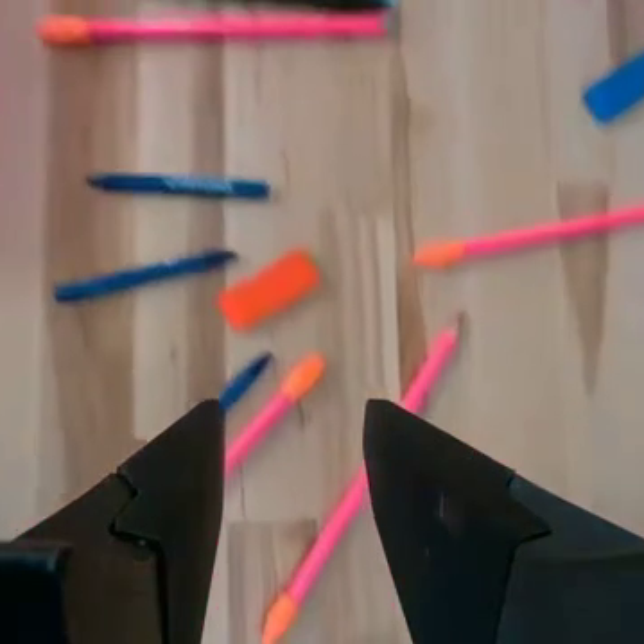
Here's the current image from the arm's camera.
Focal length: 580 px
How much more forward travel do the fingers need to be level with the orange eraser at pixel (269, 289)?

0.183 m

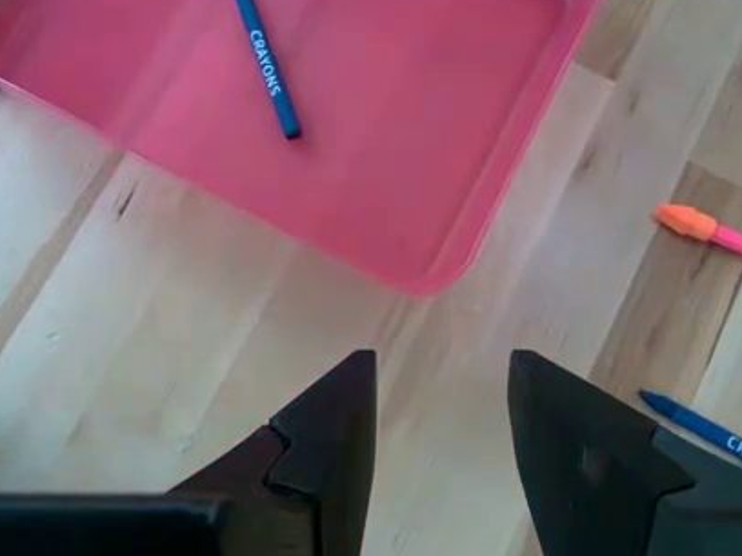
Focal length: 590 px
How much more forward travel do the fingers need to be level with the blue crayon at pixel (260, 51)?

0.183 m

